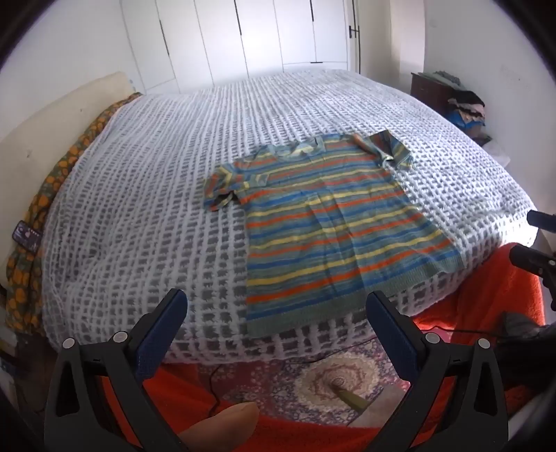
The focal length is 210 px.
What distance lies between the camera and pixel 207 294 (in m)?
0.30

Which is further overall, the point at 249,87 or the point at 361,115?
the point at 249,87

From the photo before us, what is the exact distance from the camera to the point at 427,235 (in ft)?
0.97

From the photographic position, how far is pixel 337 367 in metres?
0.54

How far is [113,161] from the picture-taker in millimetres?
545

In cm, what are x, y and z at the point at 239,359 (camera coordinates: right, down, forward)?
(-5.3, 18.3, 26.3)

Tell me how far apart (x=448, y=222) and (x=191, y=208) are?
531 mm

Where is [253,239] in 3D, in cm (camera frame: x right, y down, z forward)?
(-3.9, 1.4, 35.7)

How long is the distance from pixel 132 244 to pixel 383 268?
479 mm

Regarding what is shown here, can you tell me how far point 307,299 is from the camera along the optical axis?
0.901ft

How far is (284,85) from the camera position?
1041 mm

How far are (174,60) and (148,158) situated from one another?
1.96 metres

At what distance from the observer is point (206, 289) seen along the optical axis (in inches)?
11.90

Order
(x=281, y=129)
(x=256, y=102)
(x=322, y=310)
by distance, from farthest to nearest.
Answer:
(x=256, y=102), (x=281, y=129), (x=322, y=310)

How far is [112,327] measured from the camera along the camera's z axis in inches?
10.28

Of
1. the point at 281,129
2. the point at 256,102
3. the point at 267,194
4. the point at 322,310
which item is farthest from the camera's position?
the point at 256,102

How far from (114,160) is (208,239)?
530 mm

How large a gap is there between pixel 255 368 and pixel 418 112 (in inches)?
45.44

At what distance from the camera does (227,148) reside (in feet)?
1.97

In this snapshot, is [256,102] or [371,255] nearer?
[371,255]

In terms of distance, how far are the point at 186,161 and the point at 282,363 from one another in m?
0.68

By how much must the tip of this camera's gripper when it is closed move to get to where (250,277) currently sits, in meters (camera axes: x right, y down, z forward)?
(-0.037, 0.032, 0.170)

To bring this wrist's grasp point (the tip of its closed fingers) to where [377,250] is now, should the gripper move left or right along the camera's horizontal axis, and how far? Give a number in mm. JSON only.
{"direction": "right", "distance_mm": 154}

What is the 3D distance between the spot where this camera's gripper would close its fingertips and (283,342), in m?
0.17

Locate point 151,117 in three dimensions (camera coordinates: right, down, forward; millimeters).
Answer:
(-610, -552, 810)

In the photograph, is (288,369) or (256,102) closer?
(288,369)

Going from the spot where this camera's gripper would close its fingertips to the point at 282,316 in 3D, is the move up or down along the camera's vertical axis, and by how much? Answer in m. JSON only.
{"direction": "down", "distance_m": 0.077}
